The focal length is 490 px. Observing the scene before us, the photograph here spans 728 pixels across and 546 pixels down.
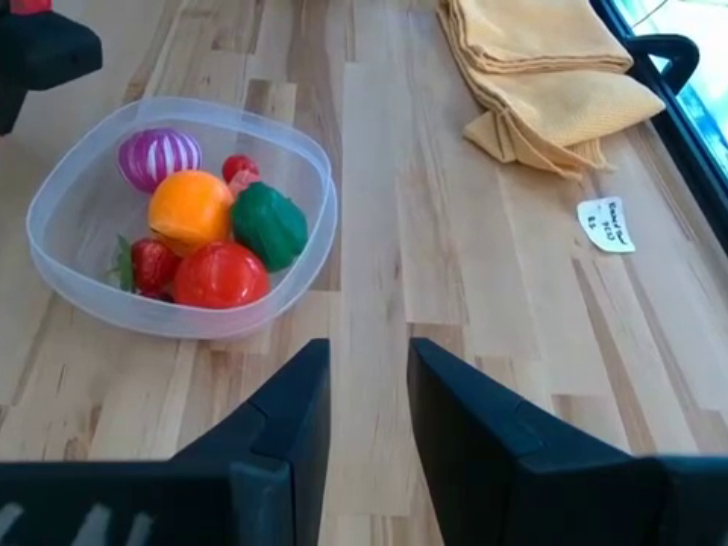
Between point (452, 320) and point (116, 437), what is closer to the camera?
point (116, 437)

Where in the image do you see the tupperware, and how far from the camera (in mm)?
(76, 281), 263 mm

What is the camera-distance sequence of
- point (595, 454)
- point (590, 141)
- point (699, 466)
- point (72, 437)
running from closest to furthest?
point (699, 466) < point (595, 454) < point (72, 437) < point (590, 141)

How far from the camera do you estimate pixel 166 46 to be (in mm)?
453

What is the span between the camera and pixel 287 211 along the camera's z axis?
299 mm

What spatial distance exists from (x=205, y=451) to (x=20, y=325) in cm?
28.3

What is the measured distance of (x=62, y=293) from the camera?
27.2 centimetres

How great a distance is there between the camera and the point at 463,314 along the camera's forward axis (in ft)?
1.115

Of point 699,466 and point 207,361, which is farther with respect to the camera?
point 207,361

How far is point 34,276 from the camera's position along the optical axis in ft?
0.960

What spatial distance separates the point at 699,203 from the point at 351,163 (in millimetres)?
316

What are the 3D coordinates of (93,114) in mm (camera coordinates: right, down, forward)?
(-220, -129, 383)

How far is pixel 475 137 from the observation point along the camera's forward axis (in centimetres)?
44.7

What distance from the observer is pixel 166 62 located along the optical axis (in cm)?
44.0

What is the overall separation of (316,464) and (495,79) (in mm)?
501

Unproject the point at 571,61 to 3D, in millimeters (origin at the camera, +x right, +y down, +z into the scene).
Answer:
(216, -222, 533)

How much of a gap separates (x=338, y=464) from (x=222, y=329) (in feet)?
0.321

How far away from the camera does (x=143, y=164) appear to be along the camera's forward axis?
306 millimetres
